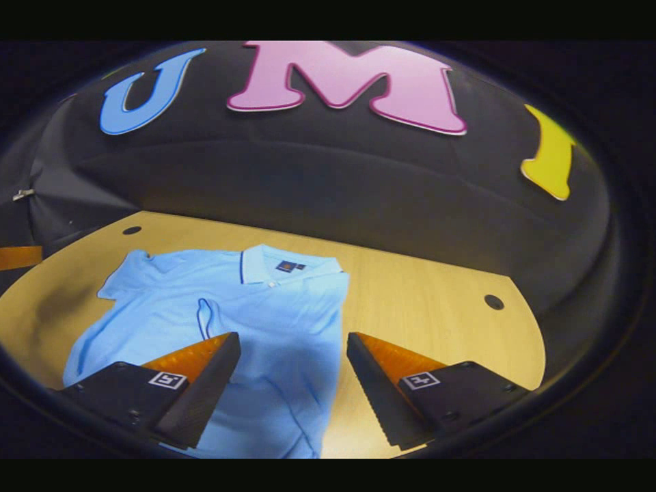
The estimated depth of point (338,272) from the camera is 38.0 centimeters.
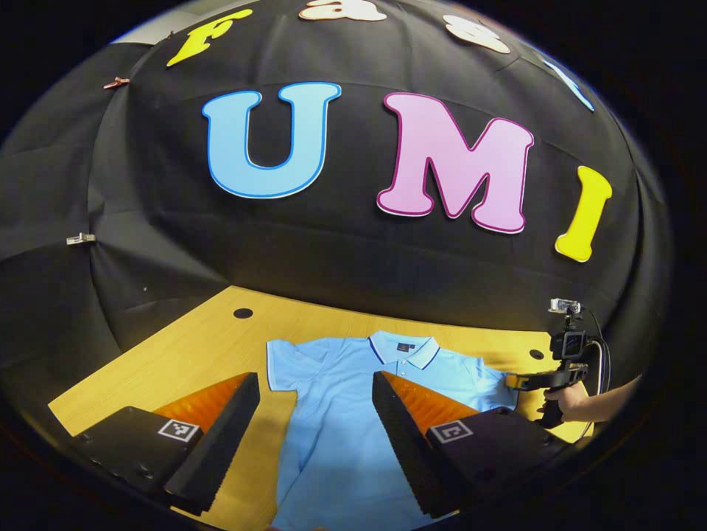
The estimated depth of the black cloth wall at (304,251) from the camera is 54.1 centimeters.
